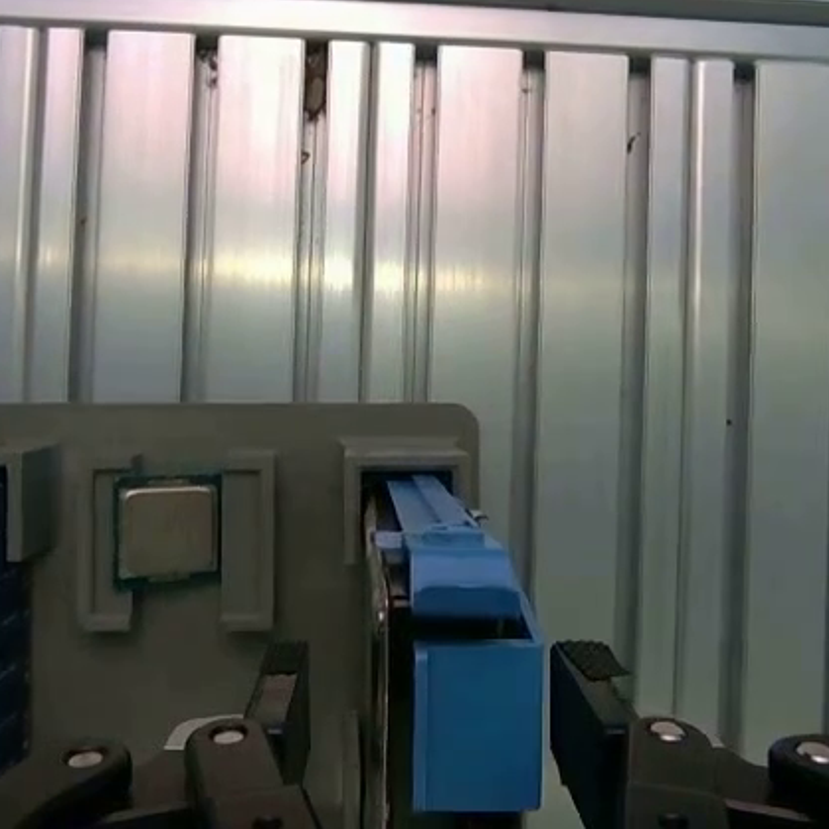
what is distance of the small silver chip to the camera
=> 0.262 m
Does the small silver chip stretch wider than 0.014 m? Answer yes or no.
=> Yes
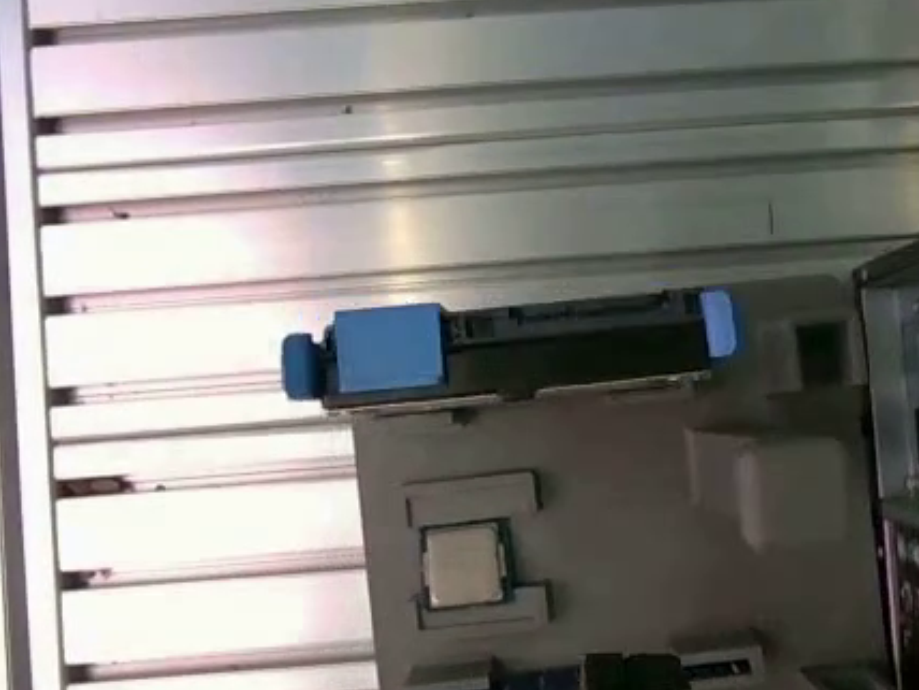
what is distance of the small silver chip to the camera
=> 0.354 m
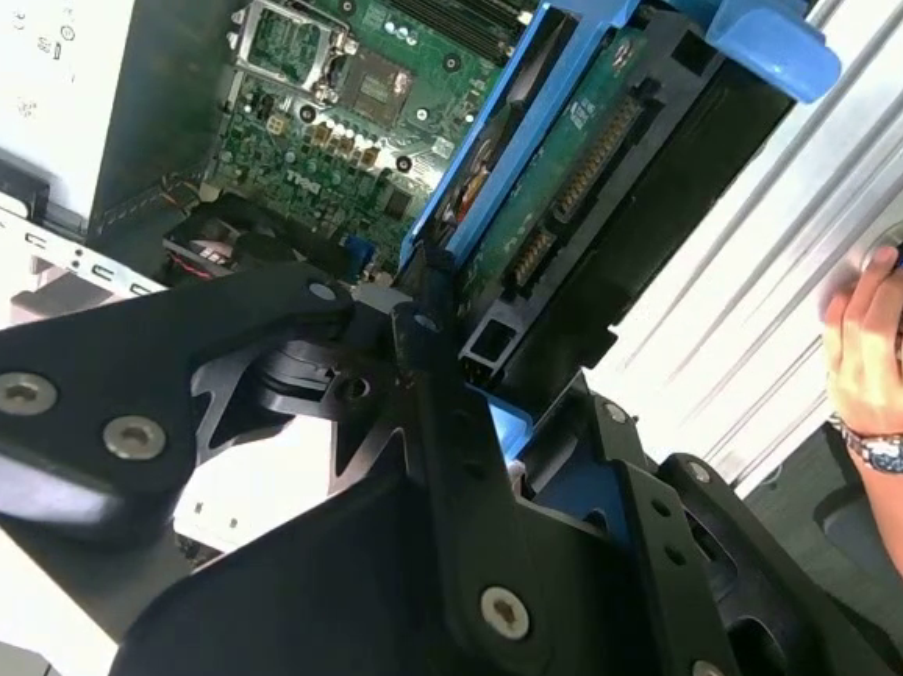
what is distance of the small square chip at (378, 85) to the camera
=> 0.415 m
